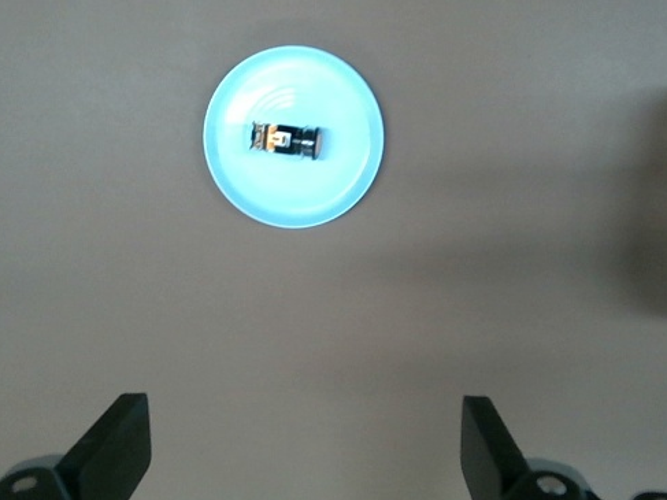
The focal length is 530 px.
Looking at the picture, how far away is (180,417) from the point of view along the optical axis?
639 millimetres

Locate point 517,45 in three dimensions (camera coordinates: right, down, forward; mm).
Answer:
(190, -211, 536)

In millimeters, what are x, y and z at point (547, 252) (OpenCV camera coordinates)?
(237, 3, 585)

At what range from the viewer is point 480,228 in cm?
58.0

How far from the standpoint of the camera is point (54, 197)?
0.582m

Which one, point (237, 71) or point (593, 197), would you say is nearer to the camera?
point (237, 71)

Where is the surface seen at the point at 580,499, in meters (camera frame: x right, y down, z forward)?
(0.047, 0.048, 0.103)

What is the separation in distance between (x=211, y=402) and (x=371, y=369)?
0.193m

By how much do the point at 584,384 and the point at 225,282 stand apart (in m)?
0.430

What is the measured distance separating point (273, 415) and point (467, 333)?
24.7cm

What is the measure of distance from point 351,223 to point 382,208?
38 mm

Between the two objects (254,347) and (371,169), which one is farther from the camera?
(254,347)

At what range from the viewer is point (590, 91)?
0.545 m

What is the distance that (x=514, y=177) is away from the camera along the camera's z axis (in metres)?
0.567

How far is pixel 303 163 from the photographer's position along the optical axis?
22.15 inches

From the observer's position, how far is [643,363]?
24.09 inches

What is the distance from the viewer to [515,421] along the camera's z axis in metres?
0.631

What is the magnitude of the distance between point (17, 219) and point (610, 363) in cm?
69.1

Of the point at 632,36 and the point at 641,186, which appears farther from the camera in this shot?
the point at 641,186

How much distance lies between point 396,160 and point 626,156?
24.7 centimetres

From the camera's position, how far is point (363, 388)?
2.052ft
